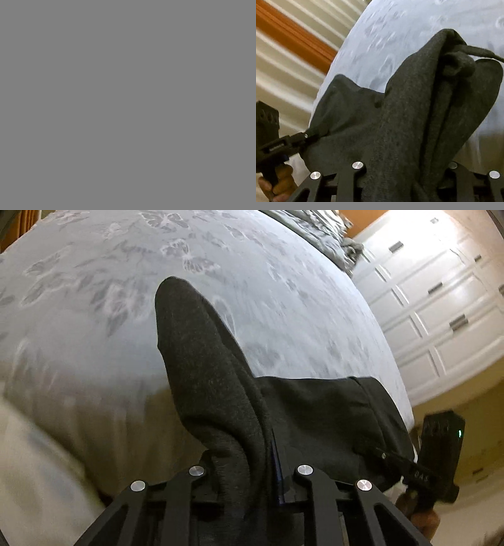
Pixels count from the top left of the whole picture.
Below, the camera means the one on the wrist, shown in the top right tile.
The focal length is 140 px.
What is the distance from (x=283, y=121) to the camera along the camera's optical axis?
105.6cm

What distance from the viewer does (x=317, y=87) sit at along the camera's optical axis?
1.324m

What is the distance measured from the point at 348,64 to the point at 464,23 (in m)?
0.432

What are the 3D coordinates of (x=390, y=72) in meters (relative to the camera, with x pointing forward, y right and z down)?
(0.299, 0.020, -0.061)

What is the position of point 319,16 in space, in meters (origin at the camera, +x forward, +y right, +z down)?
(1.295, -0.712, -0.912)

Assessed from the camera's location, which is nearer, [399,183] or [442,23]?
[399,183]

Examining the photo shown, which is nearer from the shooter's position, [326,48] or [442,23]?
[442,23]

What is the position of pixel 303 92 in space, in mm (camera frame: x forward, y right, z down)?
(1217, -732, -75)

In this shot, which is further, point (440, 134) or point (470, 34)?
point (470, 34)

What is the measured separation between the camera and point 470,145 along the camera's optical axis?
126mm

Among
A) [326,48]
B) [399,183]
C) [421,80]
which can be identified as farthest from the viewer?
[326,48]

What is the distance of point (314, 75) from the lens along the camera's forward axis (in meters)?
1.310

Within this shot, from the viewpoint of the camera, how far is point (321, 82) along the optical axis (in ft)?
4.450

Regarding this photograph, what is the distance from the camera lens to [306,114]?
47.85 inches

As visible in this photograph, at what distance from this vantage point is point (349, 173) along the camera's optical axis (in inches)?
2.88

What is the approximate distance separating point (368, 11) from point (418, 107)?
3.142 feet

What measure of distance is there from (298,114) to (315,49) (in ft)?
2.084

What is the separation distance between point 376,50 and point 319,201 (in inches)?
15.65

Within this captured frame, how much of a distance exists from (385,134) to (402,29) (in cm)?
34.7

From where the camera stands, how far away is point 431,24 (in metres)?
0.265

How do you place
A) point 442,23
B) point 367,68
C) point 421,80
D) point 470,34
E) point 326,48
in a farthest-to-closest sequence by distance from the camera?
1. point 326,48
2. point 367,68
3. point 442,23
4. point 470,34
5. point 421,80

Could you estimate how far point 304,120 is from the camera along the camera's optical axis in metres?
1.194
